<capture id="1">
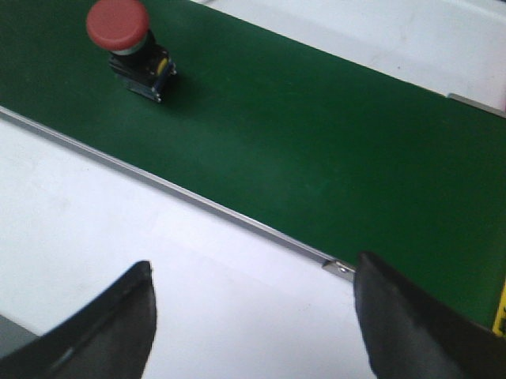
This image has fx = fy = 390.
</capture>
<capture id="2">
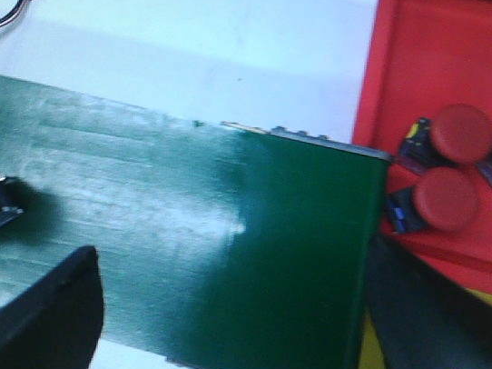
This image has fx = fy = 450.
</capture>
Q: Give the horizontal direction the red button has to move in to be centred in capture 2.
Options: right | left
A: left
